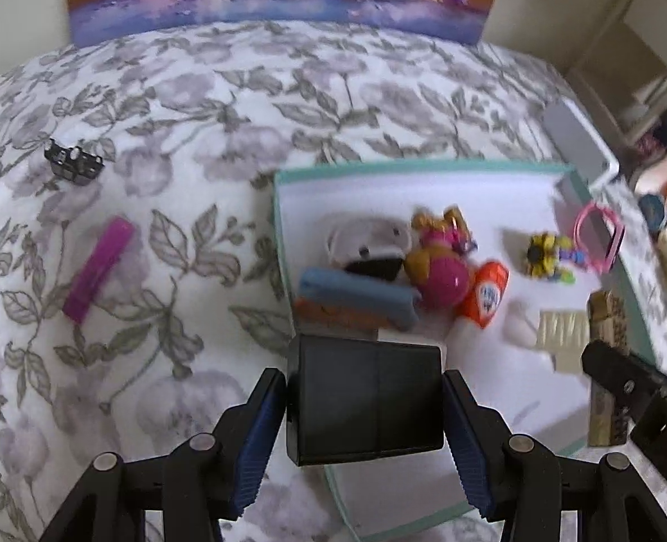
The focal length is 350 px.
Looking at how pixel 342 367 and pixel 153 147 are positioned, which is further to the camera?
pixel 153 147

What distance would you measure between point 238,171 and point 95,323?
0.153 metres

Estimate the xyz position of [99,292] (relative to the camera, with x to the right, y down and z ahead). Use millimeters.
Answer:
(-164, 13, 200)

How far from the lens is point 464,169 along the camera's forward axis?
257mm

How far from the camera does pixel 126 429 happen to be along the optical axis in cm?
16.9

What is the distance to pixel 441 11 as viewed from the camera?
35.1 centimetres

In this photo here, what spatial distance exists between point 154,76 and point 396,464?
411 millimetres

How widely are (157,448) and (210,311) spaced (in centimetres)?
9.4

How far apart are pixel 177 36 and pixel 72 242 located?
29.5 centimetres

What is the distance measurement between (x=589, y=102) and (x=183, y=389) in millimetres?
703

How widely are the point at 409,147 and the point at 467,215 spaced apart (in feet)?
0.261

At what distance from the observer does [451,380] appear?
0.100m

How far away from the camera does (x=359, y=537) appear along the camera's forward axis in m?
0.146

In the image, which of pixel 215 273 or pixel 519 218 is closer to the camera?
pixel 215 273

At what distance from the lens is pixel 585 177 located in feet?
0.984

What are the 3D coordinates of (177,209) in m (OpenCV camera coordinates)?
(-0.115, -0.045, 0.233)

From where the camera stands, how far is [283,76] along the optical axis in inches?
11.82

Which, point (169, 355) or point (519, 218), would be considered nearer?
point (169, 355)

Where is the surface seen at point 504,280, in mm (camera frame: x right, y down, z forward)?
(119, 6, 220)

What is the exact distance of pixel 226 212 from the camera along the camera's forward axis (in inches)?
9.35

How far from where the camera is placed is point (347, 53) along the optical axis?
1.090ft

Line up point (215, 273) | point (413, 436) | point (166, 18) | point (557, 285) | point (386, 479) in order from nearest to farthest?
point (413, 436) → point (386, 479) → point (215, 273) → point (557, 285) → point (166, 18)

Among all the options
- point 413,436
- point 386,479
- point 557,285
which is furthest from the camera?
point 557,285
